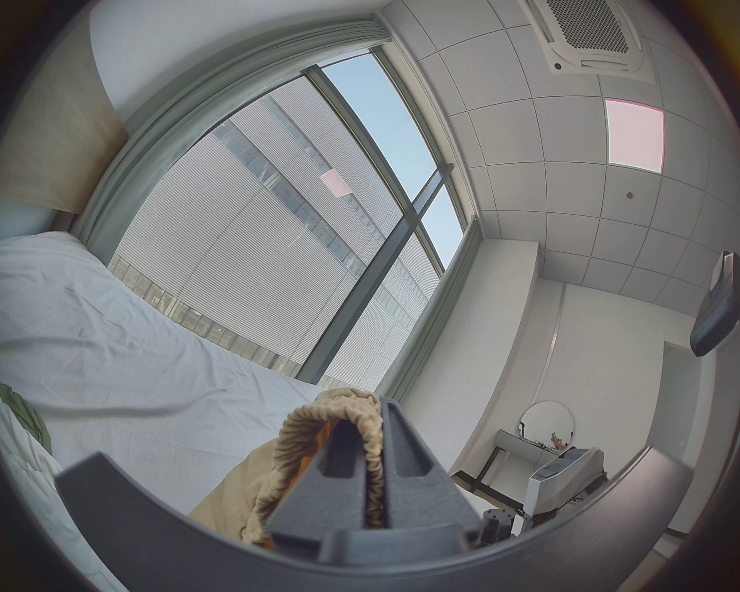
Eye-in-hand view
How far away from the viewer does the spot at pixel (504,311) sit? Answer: About 1.91 meters.
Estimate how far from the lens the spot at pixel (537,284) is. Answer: The camera is 2.45 meters from the spot at pixel (537,284).
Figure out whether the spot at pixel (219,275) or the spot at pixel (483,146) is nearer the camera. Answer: The nearer one is the spot at pixel (219,275).
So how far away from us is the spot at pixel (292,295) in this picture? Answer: Close to 1.25 meters.
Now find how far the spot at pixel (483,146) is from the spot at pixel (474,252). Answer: Best guess: 1.32 meters.
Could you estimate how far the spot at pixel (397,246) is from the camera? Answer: 1.60 meters from the camera.
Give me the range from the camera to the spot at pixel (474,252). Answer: 2.44 meters, roughly.
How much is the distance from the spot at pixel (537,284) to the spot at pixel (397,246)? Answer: Straight line: 2.45 meters.
